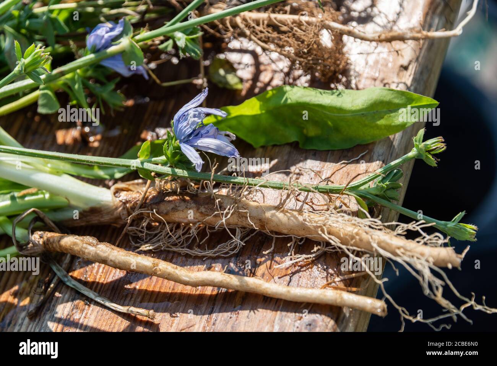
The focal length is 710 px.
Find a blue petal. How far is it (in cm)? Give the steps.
Position in the image: (215, 147)
Edge pixels: (188, 140), (239, 153)
Size in the image = √((239 − 188)² + (153 − 140)²) = 53 px
Real size ≈ 2.3 cm
Depth = focal length × real size / size in the image = 710 × 2.3 / 53 = 30.8 cm
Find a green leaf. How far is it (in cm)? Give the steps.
Position in the image: (321, 117)
Edge pixels: (205, 123), (436, 105)
Size in the image = √((436 − 205)² + (123 − 105)²) = 232 px
Real size ≈ 11.1 cm
Depth = focal length × real size / size in the image = 710 × 11.1 / 232 = 34.0 cm
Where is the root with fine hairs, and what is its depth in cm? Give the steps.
Position in the image: (197, 278)
Edge pixels: (33, 238), (385, 311)
Size in the image = √((385 − 33)² + (311 − 238)²) = 359 px
Real size ≈ 15.8 cm
Depth = focal length × real size / size in the image = 710 × 15.8 / 359 = 31.2 cm
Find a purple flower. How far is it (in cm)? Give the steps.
Position in the image: (200, 132)
Edge pixels: (184, 106), (228, 156)
Size in the image = √((228 − 184)² + (156 − 106)²) = 67 px
Real size ≈ 2.9 cm
Depth = focal length × real size / size in the image = 710 × 2.9 / 67 = 30.7 cm
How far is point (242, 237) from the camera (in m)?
0.331
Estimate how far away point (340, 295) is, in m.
0.295
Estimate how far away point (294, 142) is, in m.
0.357
